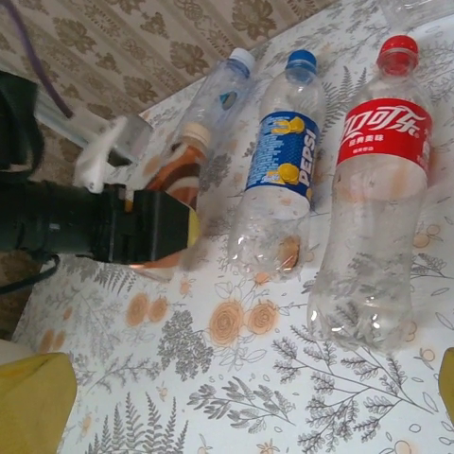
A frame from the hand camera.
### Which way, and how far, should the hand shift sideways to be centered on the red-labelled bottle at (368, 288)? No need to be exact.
Right 7 cm

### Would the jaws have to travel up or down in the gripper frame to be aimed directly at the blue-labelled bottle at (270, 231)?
Down

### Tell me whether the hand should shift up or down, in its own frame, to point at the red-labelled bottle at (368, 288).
Down

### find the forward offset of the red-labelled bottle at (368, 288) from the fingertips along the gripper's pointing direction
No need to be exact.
12 cm

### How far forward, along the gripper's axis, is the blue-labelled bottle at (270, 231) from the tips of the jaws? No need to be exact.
20 cm

